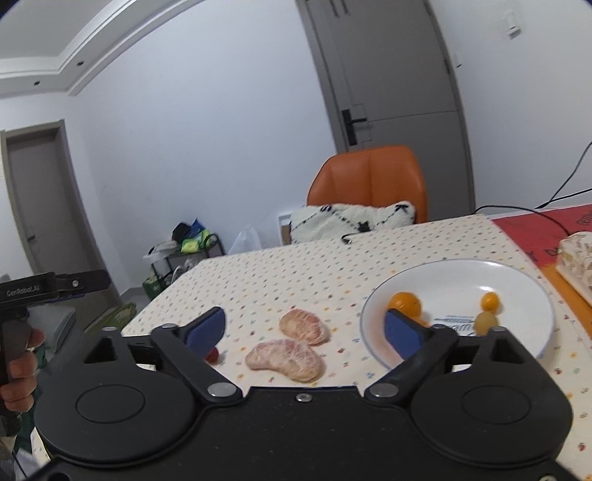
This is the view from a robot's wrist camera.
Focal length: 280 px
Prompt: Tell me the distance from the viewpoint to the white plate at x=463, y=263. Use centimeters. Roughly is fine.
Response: 31 cm

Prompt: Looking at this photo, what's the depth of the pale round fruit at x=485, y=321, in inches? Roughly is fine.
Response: 9 in

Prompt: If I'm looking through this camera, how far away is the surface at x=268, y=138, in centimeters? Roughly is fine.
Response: 176 cm

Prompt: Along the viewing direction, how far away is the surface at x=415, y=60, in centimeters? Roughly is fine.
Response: 137 cm

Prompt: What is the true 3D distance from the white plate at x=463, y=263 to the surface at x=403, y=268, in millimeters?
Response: 115 mm

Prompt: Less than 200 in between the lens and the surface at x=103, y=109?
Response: yes

